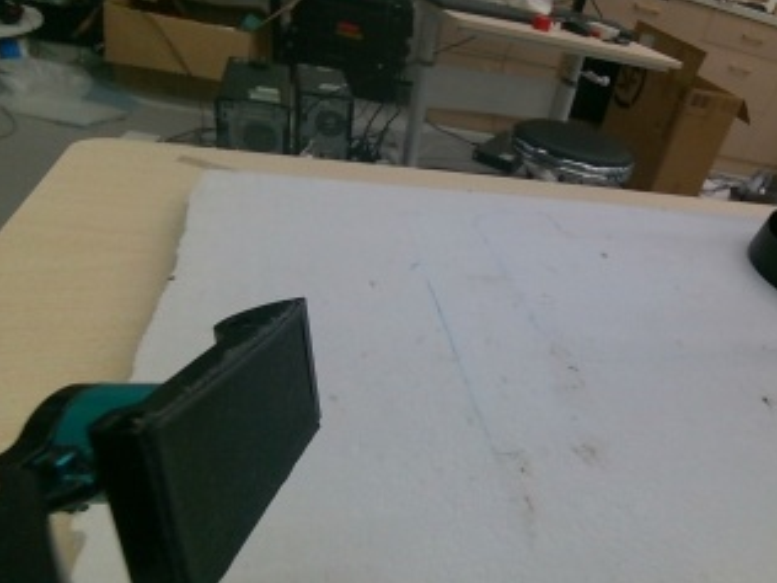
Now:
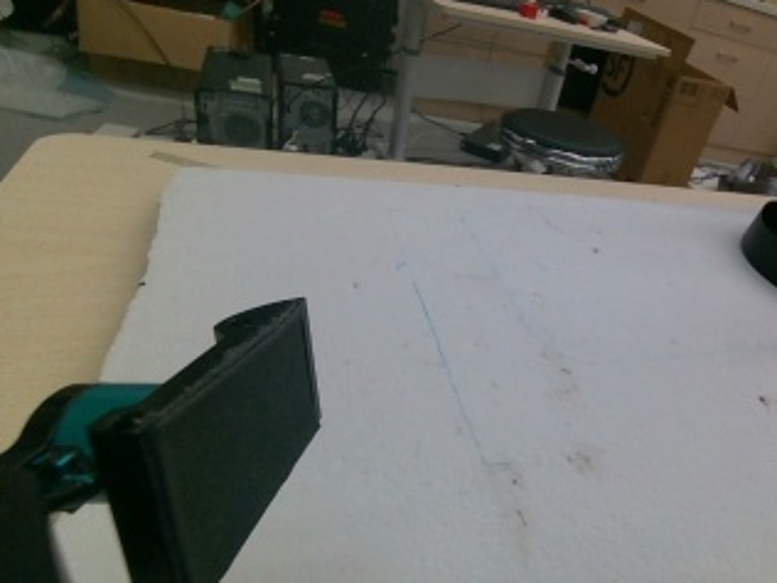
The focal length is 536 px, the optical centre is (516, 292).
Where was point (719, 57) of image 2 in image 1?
[731, 70]
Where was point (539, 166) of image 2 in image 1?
[550, 175]
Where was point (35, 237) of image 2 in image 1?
[72, 234]
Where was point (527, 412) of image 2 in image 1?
[535, 405]
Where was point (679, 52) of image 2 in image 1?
[691, 65]
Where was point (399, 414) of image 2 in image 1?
[413, 404]
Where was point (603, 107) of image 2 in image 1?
[615, 118]
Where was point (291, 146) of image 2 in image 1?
[307, 154]
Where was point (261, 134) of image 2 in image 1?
[278, 142]
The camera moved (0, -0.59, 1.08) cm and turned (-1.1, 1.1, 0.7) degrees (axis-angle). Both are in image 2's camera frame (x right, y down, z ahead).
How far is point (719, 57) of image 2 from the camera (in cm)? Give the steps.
Match in image 1: (731, 70)
Lens distortion: small
Without the rotation = (731, 70) rotated by (1.1, -1.1, -0.7) degrees = (718, 57)
Disparity in x = 718 - 719 = -1 px, too small to triangulate
Depth by eye ≈ 281.1 cm
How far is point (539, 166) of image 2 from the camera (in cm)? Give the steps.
Match in image 1: (550, 175)
Lens distortion: small
Without the rotation = (550, 175) rotated by (1.1, -1.1, -0.7) degrees = (538, 164)
Disparity in y = 164 - 166 = -2 px, too small to triangulate
Depth by eye ≈ 123.7 cm
